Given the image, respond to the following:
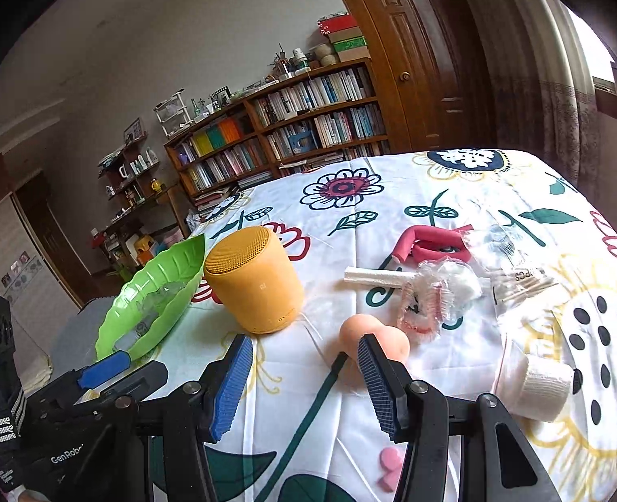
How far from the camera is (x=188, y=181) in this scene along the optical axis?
184.2 cm

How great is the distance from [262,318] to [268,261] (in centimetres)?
5.2

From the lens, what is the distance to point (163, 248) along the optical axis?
2352 millimetres

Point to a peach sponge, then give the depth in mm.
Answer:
(390, 341), 140 mm

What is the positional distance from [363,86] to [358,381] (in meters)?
1.564

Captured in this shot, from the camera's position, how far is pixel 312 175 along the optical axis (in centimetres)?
50.9

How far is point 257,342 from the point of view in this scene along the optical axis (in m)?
0.216

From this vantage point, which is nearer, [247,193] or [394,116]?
[247,193]

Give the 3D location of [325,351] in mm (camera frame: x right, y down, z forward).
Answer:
(13, 80, 187)

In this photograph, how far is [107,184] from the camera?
7.021ft

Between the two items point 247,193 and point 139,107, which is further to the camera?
point 139,107

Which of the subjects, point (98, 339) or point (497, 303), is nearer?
point (497, 303)

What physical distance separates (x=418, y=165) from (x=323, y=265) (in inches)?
10.95

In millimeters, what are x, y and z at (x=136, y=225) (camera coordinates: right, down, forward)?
(-2041, -353, 2452)

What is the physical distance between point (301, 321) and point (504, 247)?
19.8cm

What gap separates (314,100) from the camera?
4.473ft

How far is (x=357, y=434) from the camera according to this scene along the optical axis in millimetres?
126

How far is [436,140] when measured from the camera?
1.438 metres
